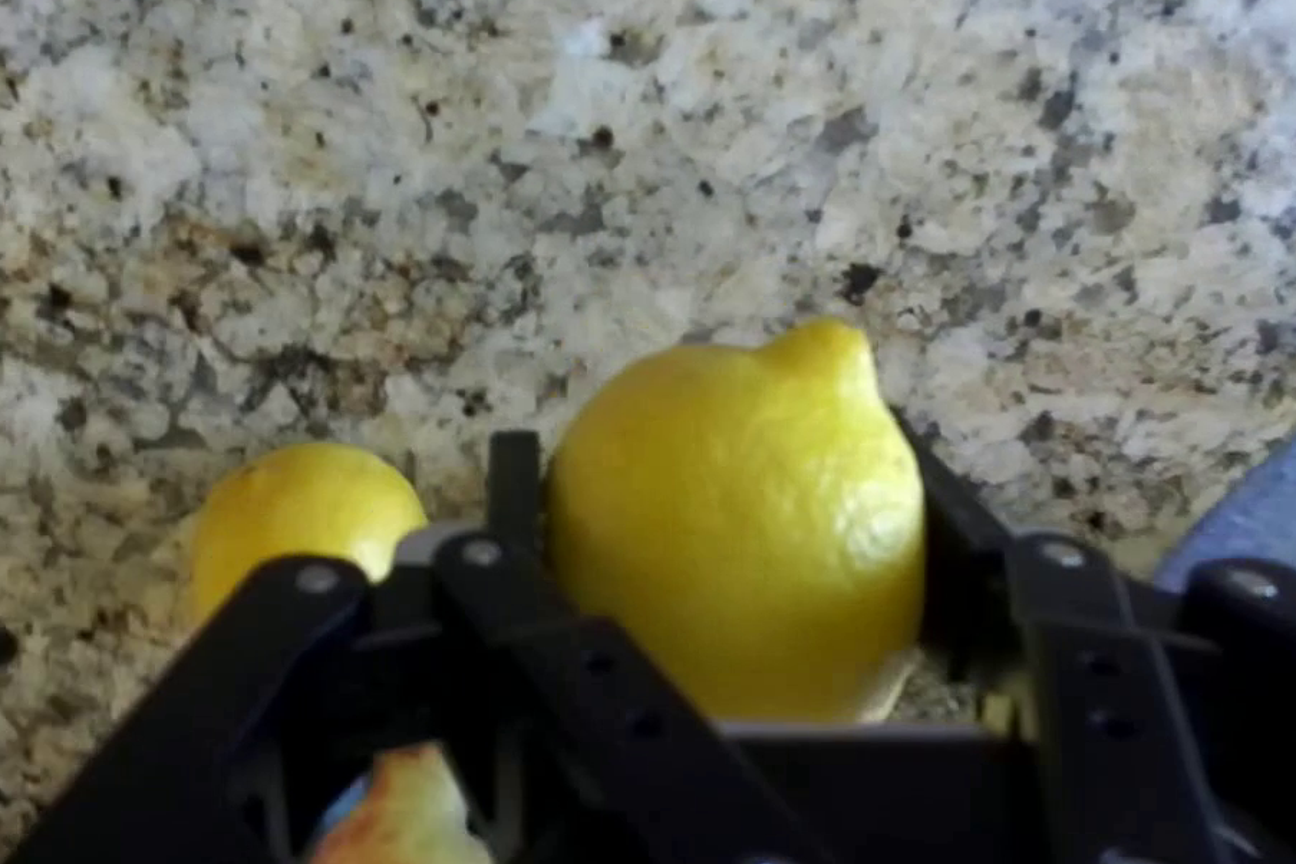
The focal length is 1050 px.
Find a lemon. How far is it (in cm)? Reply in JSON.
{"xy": [316, 500], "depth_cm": 22.9}
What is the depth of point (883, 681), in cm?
14.3
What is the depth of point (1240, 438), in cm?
27.9
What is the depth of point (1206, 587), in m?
0.12
